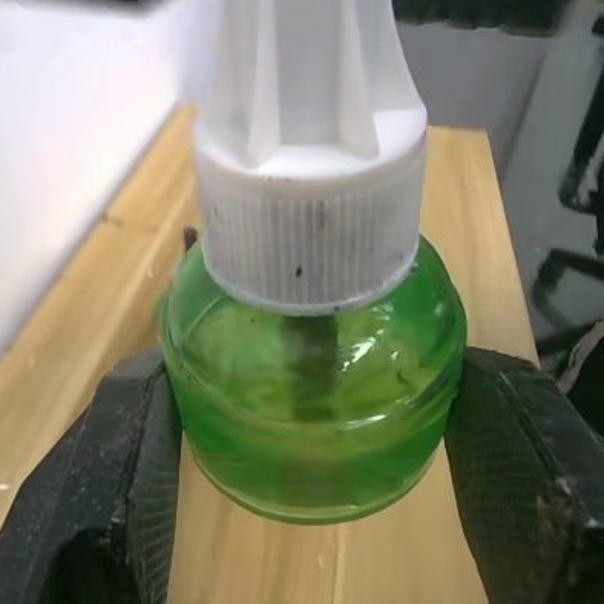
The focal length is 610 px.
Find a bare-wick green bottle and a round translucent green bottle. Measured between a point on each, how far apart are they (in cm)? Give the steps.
Bare-wick green bottle: at (313, 315), depth ≈ 6.9 cm
Round translucent green bottle: at (316, 414), depth ≈ 7.3 cm
Offset in the image plane ≈ 1.2 cm
Depth offset = 7.3 − 6.9 = 0.4 cm
Straight-line distance = √(offset in the image plane² + depth offset²) = √(1.2² + 0.4²) = 1.3 cm
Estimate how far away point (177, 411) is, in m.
0.09
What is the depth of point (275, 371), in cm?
7.3
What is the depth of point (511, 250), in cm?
52.8
